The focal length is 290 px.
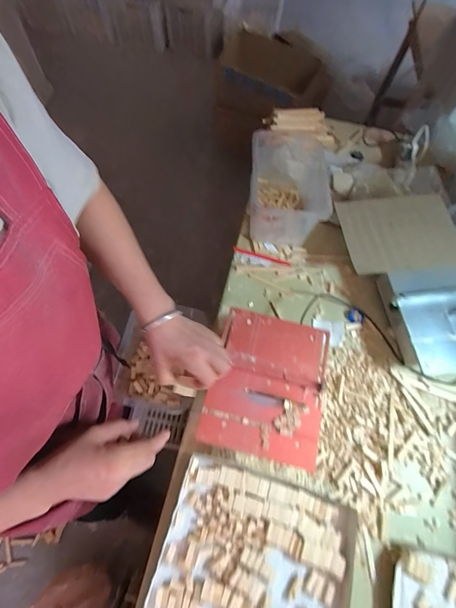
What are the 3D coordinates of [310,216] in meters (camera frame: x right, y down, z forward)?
(0.183, -0.195, 0.650)

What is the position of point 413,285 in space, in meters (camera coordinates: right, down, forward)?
(0.412, -0.041, 0.652)

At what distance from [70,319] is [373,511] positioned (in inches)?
24.13

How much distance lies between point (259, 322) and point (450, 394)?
455 mm

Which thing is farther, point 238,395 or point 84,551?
point 84,551

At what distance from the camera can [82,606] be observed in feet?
2.561

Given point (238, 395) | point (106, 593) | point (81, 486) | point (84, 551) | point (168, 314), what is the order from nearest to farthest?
1. point (81, 486)
2. point (168, 314)
3. point (238, 395)
4. point (106, 593)
5. point (84, 551)

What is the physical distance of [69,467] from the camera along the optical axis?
1.108ft

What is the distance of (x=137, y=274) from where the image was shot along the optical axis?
42.7 cm

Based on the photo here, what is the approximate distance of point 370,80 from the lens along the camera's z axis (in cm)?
145.3

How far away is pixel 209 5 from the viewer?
71.75 inches

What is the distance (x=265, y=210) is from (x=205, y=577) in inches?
27.23

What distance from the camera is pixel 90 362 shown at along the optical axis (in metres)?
0.318

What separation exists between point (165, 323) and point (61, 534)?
3.556ft

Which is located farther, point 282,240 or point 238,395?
point 282,240

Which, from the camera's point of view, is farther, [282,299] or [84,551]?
[84,551]

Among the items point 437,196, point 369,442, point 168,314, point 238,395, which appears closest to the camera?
point 168,314

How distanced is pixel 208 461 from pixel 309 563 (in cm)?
22.6

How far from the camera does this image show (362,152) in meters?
0.896

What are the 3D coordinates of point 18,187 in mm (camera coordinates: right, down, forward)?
(-158, -88, 220)

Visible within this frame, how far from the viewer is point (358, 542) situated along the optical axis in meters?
0.522

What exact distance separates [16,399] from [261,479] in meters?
0.442

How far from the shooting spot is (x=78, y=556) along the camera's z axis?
1003 mm
